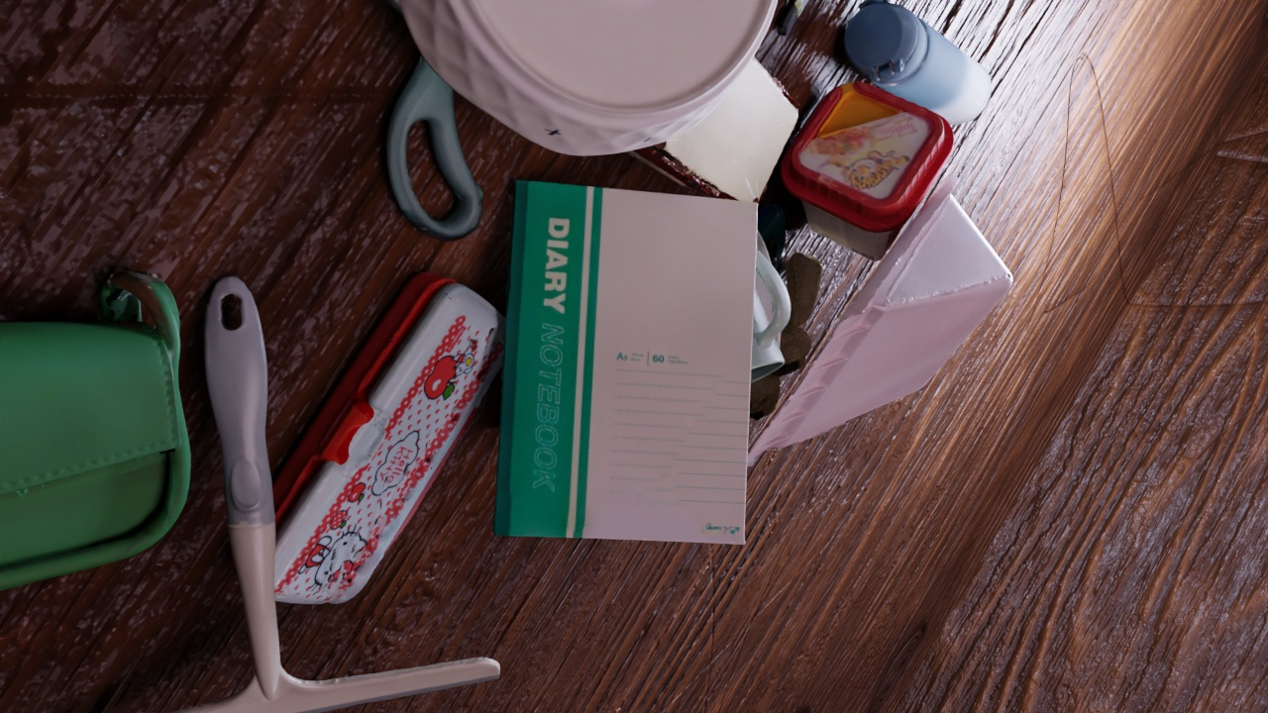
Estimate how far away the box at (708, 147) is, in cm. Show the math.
Edges: (661, 174), (780, 83)
True size ≈ 9.5 cm
Size in the image = √((780 - 661)² + (174 - 83)²) = 150 px
Focal length ≈ 910 px
Depth = focal length · true size / size in the image = 910 · 9.5 / 150 = 57.6 cm
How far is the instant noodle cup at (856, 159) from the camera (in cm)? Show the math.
Edges: (904, 99), (817, 232)
True size ≈ 13.7 cm
Size in the image = √((904 - 817)² + (232 - 99)²) = 159 px
Depth = focal length · true size / size in the image = 910 · 13.7 / 159 = 78.4 cm
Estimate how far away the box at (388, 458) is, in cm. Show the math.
Edges: (477, 293), (277, 600)
True size ≈ 21.0 cm
Size in the image = √((477 - 277)² + (600 - 293)²) = 366 px
Depth = focal length · true size / size in the image = 910 · 21.0 / 366 = 52.2 cm
